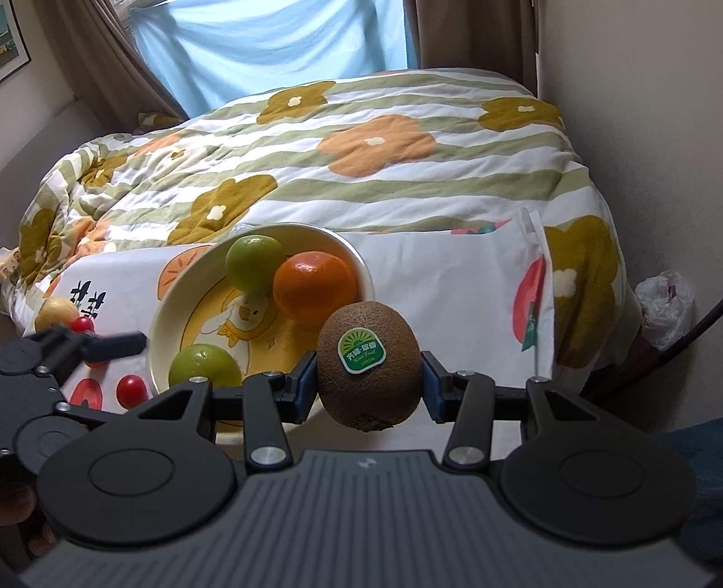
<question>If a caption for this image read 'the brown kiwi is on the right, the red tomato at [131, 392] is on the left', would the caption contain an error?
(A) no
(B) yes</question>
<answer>A</answer>
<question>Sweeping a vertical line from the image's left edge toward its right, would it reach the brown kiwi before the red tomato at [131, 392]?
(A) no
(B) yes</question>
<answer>A</answer>
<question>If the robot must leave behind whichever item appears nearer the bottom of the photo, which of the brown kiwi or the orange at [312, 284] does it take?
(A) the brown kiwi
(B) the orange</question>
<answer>B</answer>
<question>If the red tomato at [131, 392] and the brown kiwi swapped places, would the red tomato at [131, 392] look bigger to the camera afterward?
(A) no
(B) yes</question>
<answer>B</answer>
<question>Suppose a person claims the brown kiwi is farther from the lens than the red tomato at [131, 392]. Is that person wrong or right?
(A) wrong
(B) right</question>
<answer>A</answer>
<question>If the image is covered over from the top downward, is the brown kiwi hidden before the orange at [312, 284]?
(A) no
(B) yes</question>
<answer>A</answer>
